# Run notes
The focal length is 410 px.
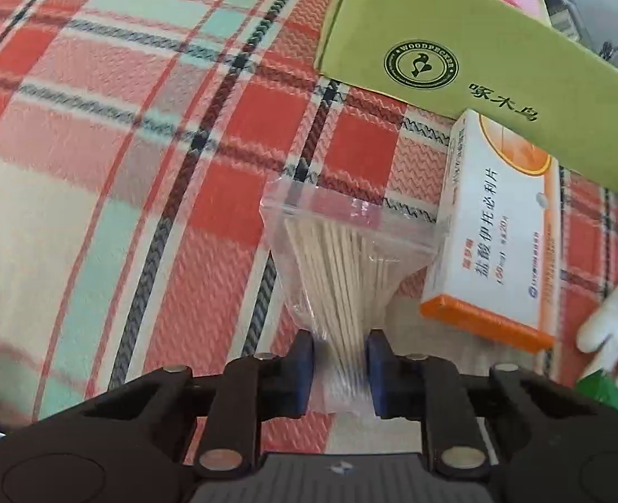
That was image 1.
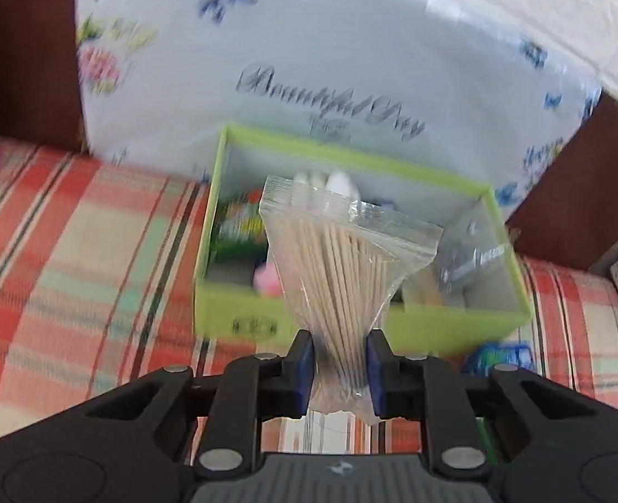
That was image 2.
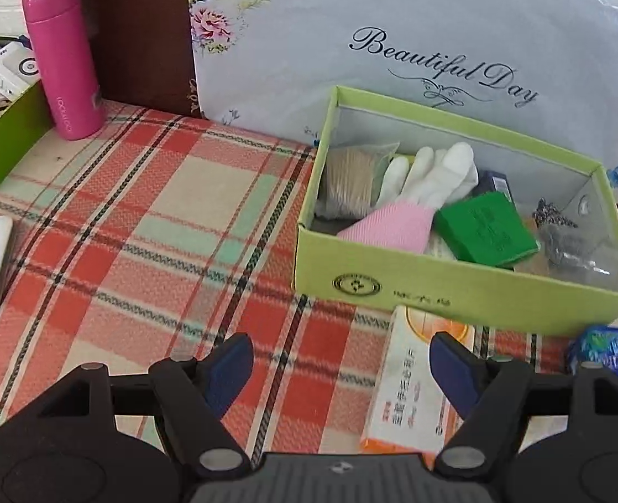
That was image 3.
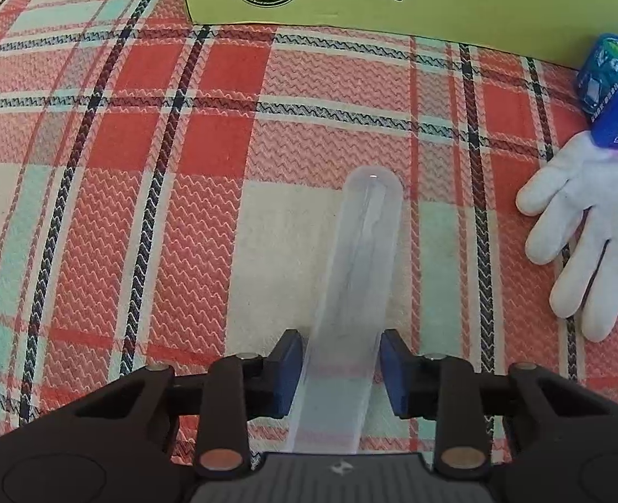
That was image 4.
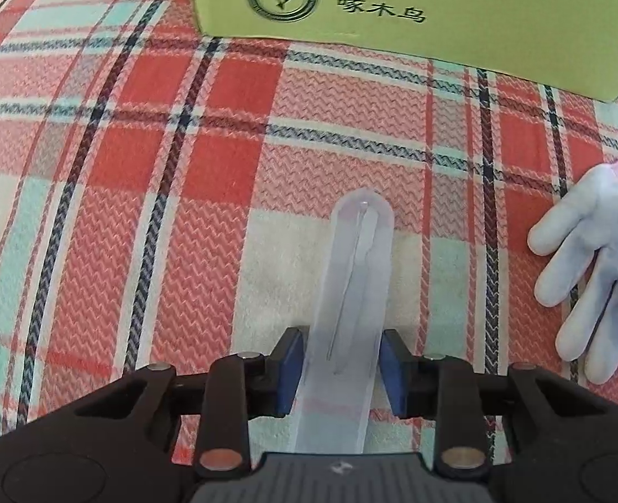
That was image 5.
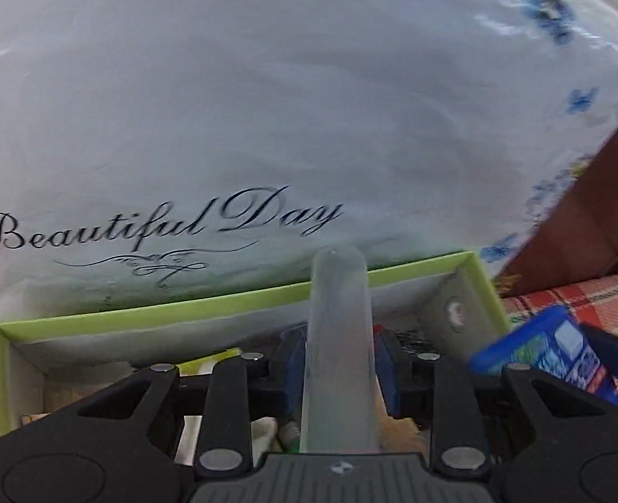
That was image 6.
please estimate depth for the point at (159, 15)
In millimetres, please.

About 94 mm

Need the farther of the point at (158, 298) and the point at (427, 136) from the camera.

The point at (158, 298)

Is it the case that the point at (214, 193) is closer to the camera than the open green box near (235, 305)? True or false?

True

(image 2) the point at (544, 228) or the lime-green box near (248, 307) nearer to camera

The lime-green box near (248, 307)

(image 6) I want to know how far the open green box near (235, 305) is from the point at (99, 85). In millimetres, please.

About 125 mm

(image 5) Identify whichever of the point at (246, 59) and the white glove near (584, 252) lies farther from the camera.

The point at (246, 59)

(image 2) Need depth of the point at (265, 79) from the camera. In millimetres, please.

About 329 mm

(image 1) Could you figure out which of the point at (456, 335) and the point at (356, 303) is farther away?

The point at (456, 335)

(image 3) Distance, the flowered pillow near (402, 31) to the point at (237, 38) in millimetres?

About 152 mm

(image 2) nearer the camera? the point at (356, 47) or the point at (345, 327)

The point at (345, 327)

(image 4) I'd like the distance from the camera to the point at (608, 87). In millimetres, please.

About 179 mm

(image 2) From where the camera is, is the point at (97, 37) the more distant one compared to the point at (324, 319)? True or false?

True

